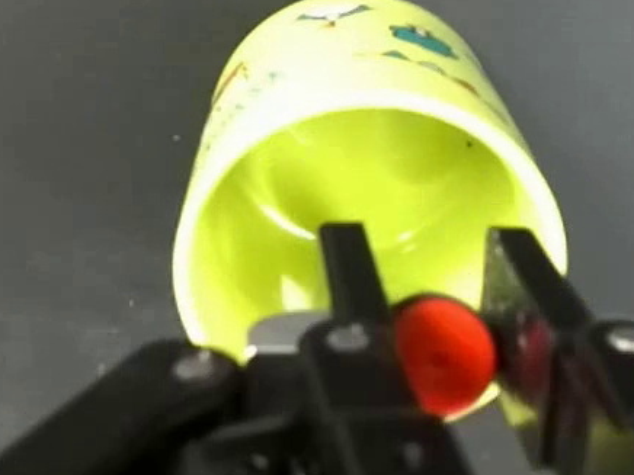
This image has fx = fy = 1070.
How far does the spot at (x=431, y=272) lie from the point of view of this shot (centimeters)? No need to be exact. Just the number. 31
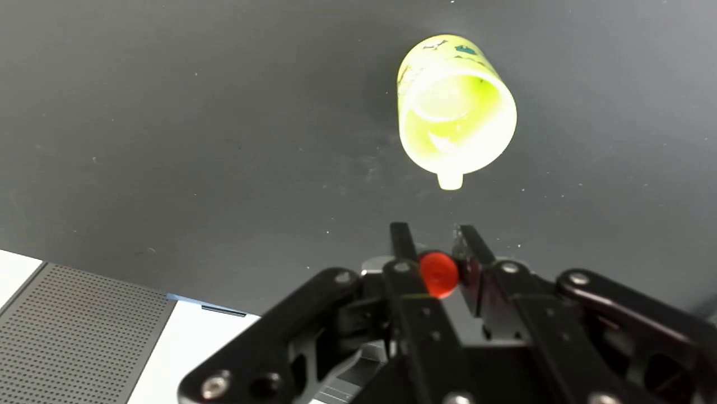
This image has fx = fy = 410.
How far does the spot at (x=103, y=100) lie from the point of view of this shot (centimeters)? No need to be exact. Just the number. 42
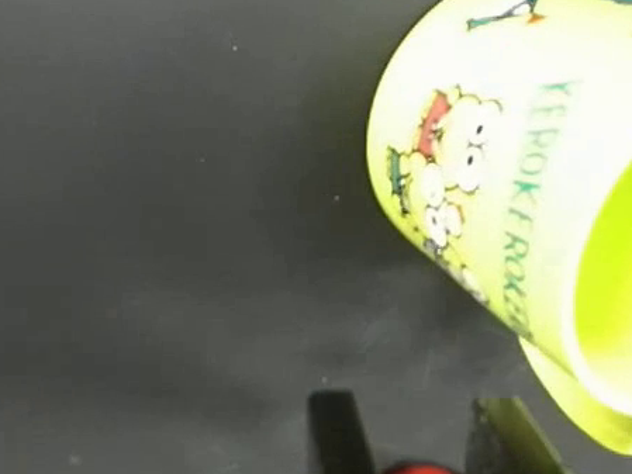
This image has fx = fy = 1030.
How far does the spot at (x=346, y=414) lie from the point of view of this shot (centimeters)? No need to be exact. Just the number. 16
